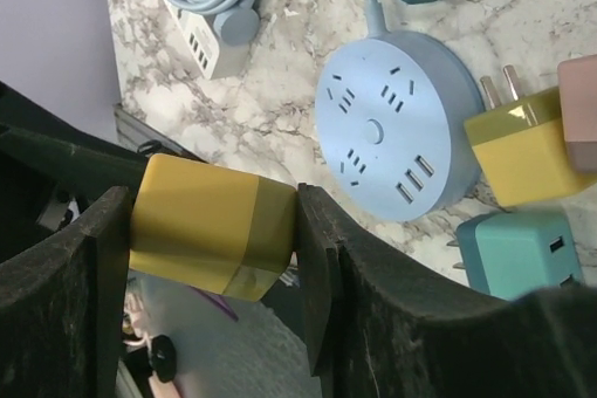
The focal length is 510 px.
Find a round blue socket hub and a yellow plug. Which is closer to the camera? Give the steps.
Round blue socket hub: at (391, 127), depth ~ 28.2 cm
Yellow plug: at (212, 226), depth ~ 13.2 cm
Depths: 13.2 < 28.2
Answer: yellow plug
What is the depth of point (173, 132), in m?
0.665
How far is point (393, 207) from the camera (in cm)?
29.4
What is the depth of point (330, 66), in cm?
31.5
